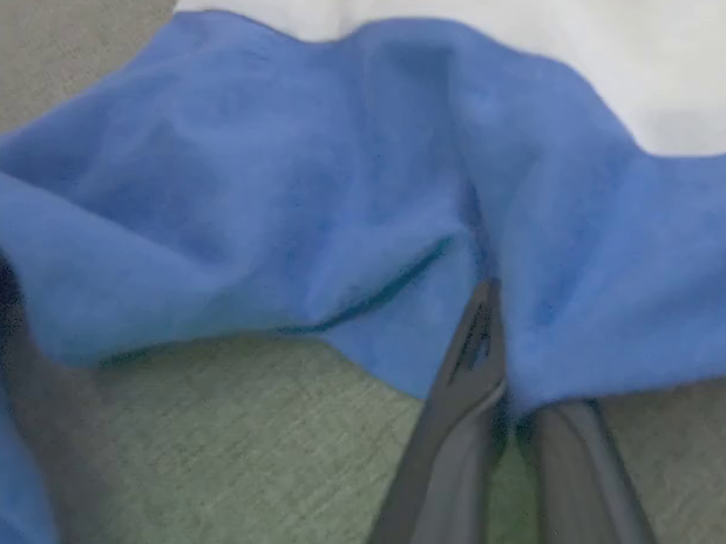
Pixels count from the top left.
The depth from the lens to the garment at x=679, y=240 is 9.3 cm.
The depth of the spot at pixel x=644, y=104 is 11.5 cm.
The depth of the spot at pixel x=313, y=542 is 10.4 cm.
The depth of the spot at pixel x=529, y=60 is 12.4 cm.
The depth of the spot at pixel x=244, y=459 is 11.6 cm.
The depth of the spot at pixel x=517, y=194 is 10.6 cm.
